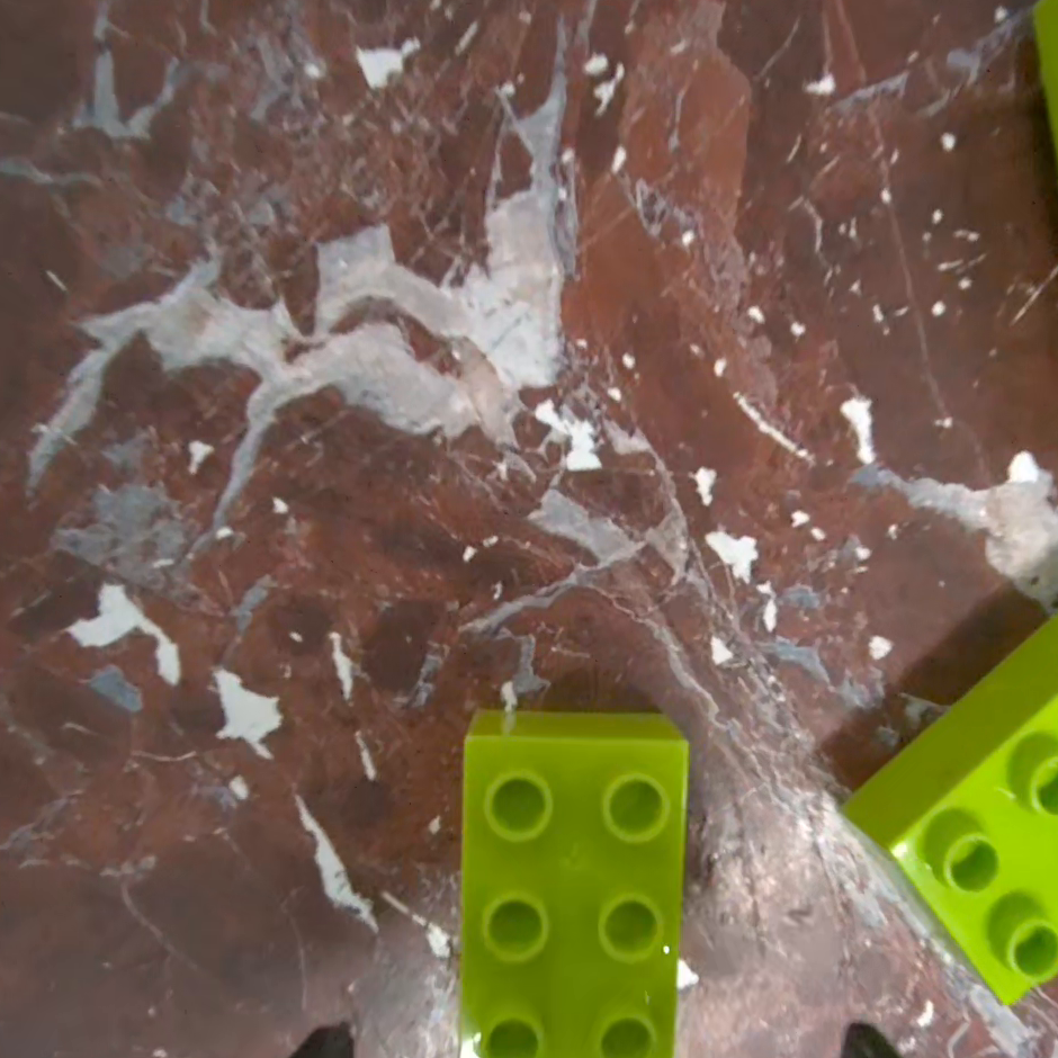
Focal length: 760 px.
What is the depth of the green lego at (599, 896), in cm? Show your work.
Actual size ≈ 3.2 cm
Opposite edges: (461, 893), (682, 898)
Size in pixels = √((682 − 461)² + (898 − 893)²) = 221 px
Distance from the camera = focal length × actual size / size in pixels = 760 × 3.2 / 221 = 11.0 cm
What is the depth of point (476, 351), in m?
0.119
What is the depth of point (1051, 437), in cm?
12.7
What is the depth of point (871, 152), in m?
0.120
